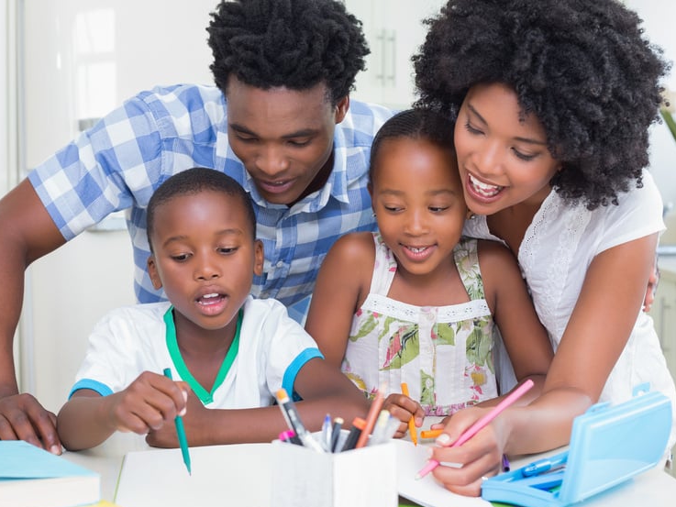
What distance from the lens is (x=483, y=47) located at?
1189 mm

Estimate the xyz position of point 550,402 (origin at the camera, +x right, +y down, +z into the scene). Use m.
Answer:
(0.25, 0.18, 1.08)

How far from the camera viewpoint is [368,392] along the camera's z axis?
4.57 ft

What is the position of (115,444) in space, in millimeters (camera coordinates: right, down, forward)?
(-273, 233, 1116)

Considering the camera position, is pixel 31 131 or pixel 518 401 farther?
pixel 31 131

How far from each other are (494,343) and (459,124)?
0.41 m

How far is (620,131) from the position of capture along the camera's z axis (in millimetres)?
1171

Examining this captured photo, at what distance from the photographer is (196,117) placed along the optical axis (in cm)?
159

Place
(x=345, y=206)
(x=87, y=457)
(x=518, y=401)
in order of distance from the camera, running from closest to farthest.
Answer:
(x=87, y=457) < (x=518, y=401) < (x=345, y=206)

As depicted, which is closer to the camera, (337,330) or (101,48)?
(337,330)

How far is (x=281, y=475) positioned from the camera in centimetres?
76

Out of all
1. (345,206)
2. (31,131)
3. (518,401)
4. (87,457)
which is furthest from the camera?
(31,131)

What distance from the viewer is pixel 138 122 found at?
1.53 m

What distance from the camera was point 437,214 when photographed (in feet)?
4.47

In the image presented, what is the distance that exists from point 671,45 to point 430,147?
283 centimetres

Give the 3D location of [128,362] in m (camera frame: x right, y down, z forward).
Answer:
(-0.28, 0.15, 1.23)

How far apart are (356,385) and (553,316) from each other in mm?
307

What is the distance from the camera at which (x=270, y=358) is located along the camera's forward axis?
4.21 ft

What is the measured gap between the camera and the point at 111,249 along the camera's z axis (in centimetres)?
264

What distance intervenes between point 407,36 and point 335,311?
248 centimetres

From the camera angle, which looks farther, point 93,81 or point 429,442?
point 93,81

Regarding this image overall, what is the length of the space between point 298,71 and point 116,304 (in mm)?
1481

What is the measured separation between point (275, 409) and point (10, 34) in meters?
1.75
